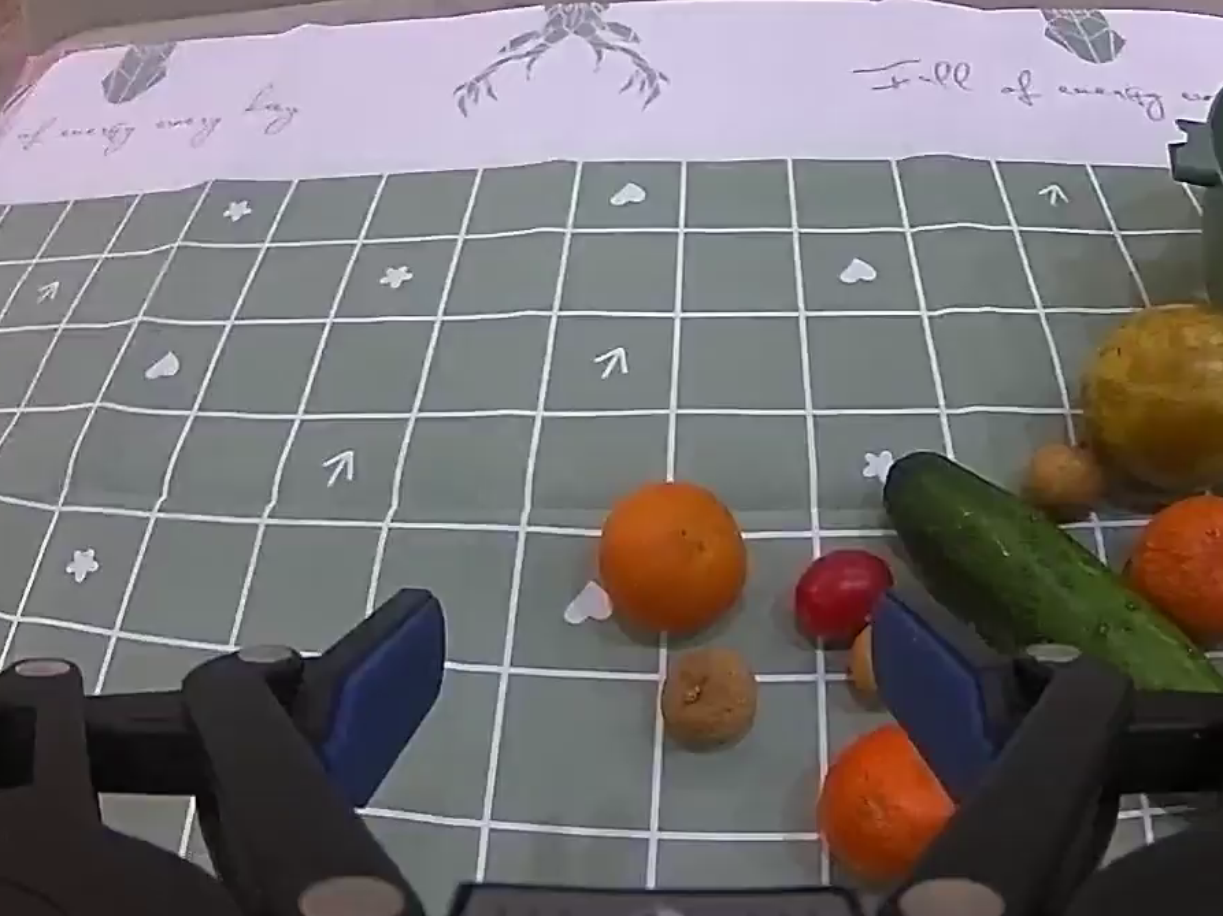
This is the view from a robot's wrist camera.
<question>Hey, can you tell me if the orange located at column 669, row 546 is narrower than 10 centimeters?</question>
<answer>Yes</answer>
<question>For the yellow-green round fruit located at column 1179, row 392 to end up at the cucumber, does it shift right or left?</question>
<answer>left</answer>
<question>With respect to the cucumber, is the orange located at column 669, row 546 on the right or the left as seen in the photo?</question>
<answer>left</answer>
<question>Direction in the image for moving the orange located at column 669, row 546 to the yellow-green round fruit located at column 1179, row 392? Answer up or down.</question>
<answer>up</answer>
